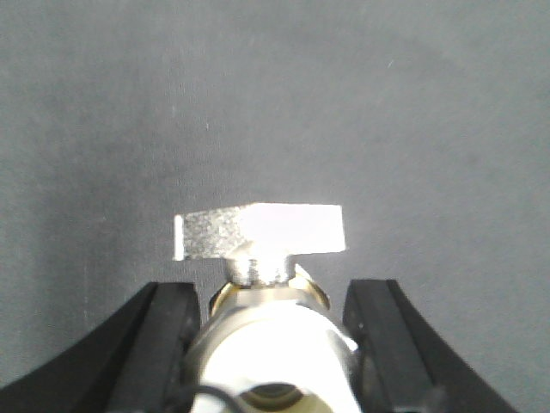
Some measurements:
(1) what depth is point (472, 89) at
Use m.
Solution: About 0.462 m.
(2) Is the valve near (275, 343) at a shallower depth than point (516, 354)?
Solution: Yes.
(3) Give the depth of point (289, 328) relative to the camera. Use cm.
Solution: 8.9 cm.
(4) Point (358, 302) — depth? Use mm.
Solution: It's 98 mm away.
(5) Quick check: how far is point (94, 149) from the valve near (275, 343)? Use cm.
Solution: It comes to 38.2 cm.
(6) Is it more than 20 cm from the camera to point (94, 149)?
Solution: Yes.
